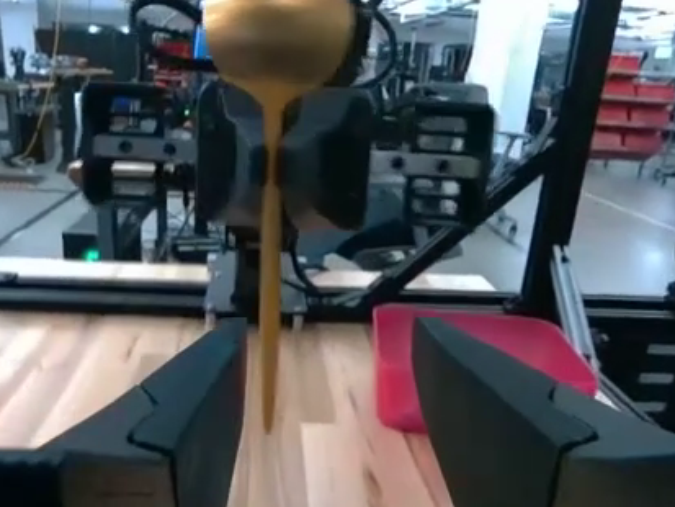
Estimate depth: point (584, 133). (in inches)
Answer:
24.8 inches from the camera.
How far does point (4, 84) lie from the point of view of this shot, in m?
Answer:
It's roughly 4.643 metres from the lens.
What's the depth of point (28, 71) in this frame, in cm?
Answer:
Maybe 468.4 centimetres.
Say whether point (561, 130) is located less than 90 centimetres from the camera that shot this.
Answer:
yes
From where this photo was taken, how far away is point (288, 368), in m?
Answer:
It's 0.556 metres away.
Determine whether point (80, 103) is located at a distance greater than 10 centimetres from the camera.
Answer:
yes
